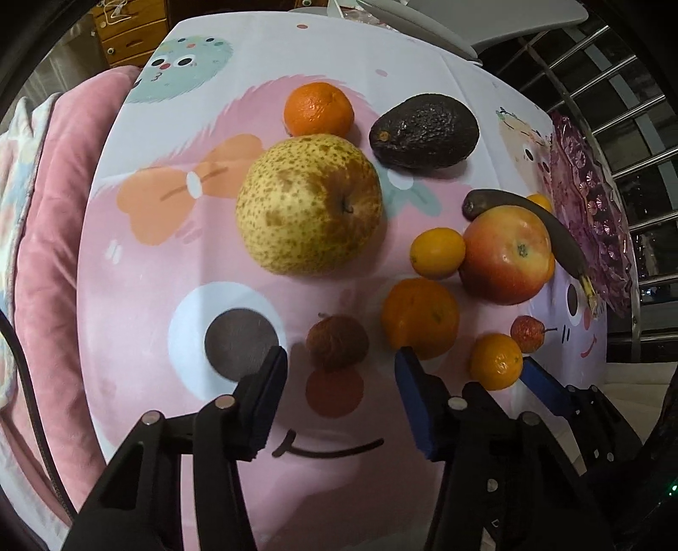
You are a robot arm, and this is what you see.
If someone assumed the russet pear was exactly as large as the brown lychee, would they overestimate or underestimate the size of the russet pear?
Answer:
Underestimate
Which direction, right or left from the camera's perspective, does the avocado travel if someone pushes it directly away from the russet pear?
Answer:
Right
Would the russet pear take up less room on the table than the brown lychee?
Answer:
No
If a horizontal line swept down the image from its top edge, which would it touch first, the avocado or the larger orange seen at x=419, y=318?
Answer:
The avocado
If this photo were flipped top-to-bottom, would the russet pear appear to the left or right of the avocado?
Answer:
Left
